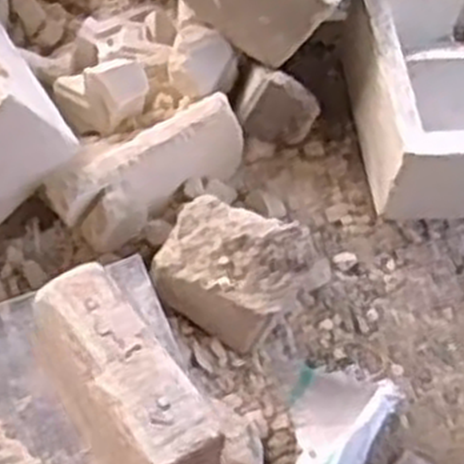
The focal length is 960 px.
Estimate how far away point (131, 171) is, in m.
0.79
